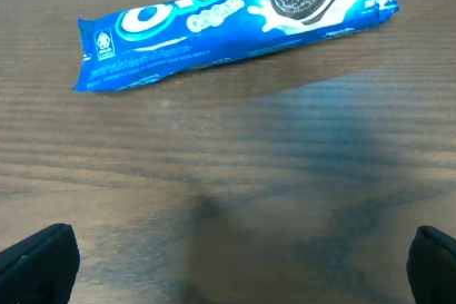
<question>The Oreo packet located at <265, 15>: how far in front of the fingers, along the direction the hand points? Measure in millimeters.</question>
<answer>126 mm</answer>
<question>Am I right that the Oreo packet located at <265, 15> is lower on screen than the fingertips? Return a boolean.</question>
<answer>false</answer>
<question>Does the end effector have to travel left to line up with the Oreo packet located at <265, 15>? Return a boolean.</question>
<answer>false</answer>
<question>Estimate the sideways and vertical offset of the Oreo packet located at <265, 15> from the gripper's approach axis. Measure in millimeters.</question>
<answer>right 14 mm and up 36 mm</answer>
